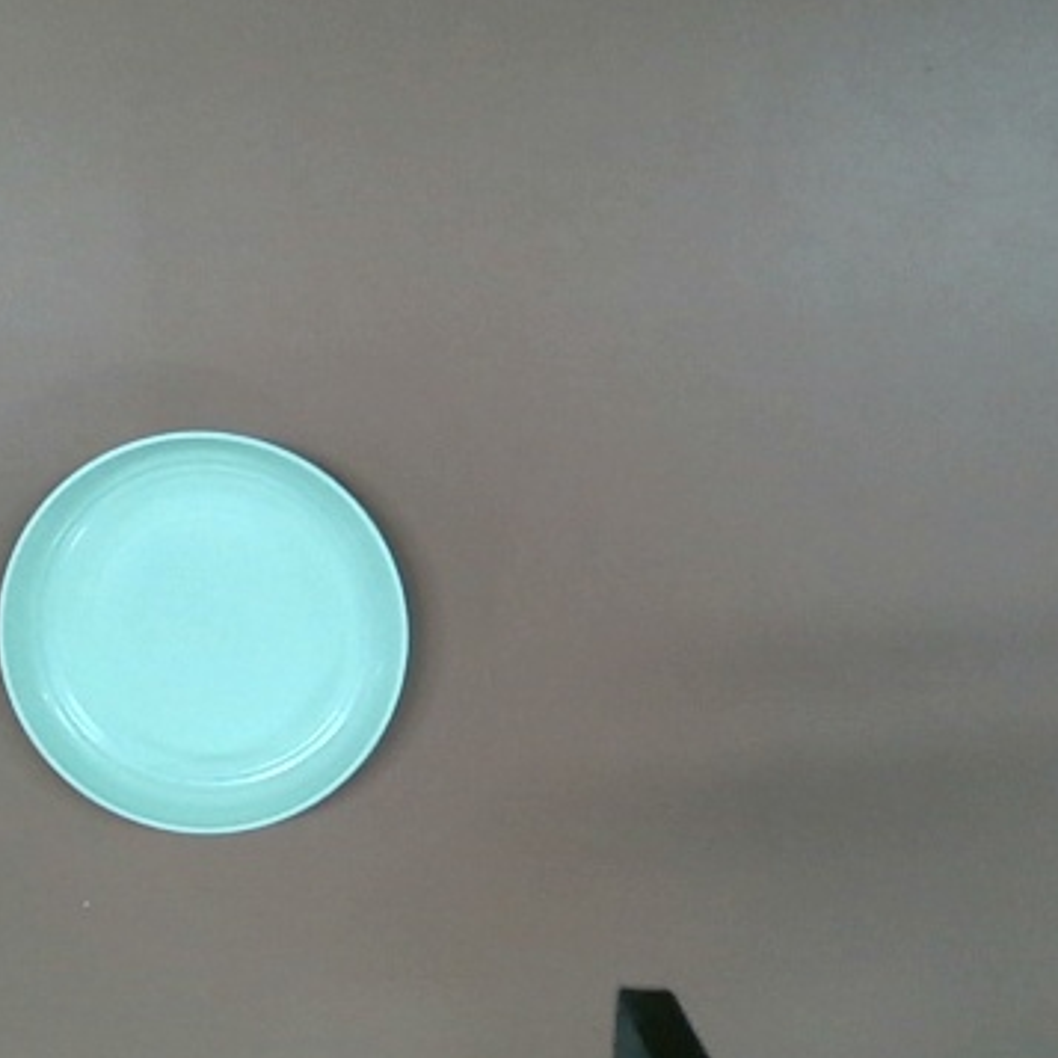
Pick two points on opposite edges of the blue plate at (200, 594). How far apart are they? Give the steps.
True span ≈ 19.8 cm
Edge pixels: (203, 434), (203, 831)
Span in pixels = 831 - 434 = 397 px
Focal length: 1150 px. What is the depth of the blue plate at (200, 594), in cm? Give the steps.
Distance from the camera = focal length × true span / span in pixels = 1150 × 19.8 / 397 = 57.4 cm
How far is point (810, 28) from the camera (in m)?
0.531
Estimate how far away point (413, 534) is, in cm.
57.1
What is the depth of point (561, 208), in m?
0.545
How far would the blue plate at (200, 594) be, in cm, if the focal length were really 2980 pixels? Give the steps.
Distance from the camera = focal length × true span / span in pixels = 2980 × 19.8 / 397 = 148.6 cm
